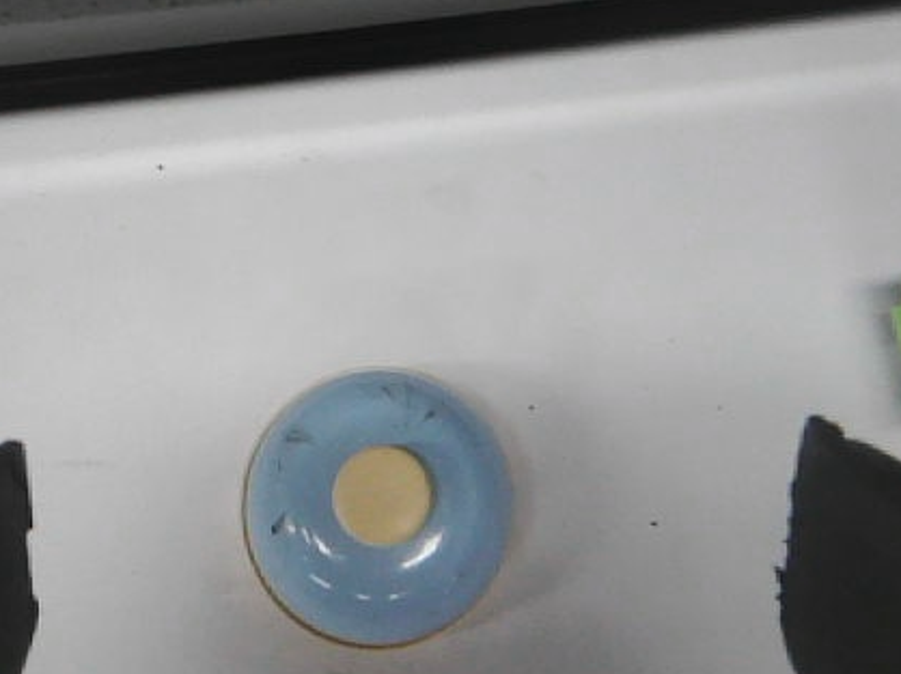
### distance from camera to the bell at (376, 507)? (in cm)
Approximately 21.5 centimeters

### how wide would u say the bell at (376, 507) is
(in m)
Approximately 0.058 meters

